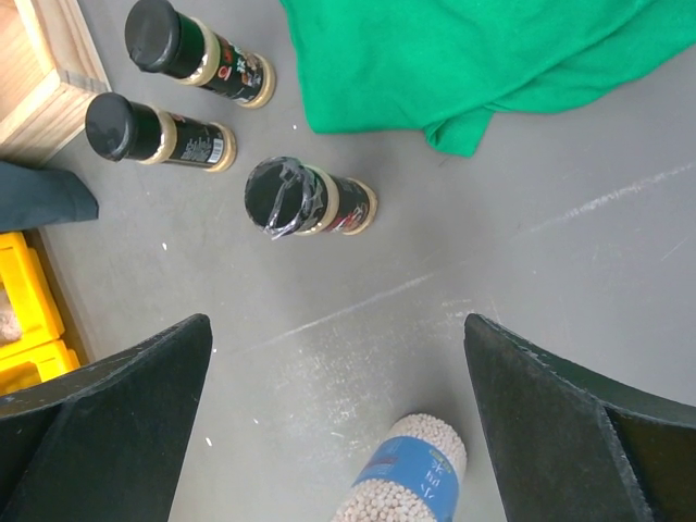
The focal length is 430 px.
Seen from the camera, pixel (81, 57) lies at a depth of 382 mm.
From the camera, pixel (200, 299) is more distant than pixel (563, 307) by 115 mm.
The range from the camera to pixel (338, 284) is 327 mm.
